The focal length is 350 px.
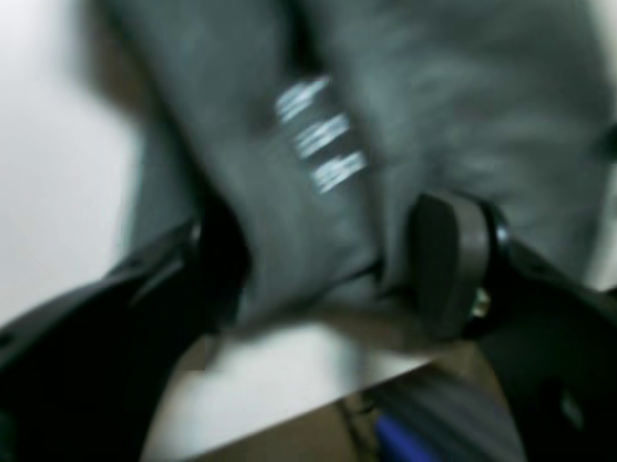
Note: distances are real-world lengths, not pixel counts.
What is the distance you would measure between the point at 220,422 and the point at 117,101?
0.385 feet

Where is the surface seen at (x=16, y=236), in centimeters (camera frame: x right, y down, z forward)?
(-8.3, 0.2, 10.6)

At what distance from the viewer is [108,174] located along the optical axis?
0.376ft

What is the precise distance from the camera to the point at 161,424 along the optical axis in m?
0.125

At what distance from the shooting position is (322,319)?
14.8 cm

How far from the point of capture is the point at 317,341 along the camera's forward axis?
0.484 ft

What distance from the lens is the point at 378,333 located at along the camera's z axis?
0.523 ft

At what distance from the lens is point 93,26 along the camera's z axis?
0.112 meters

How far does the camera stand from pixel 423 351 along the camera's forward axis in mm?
171

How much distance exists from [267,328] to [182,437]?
0.154ft

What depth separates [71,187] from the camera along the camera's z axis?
4.38 inches

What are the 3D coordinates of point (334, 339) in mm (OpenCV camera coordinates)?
(12, 47, 151)

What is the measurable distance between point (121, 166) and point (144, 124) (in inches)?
0.59

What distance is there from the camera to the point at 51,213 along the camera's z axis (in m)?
0.109

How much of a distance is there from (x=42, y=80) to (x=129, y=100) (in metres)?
0.022

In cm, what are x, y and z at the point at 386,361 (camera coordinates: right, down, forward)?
(3.7, 6.1, 16.2)

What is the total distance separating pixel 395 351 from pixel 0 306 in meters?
0.146

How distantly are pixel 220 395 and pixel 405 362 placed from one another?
0.087 meters
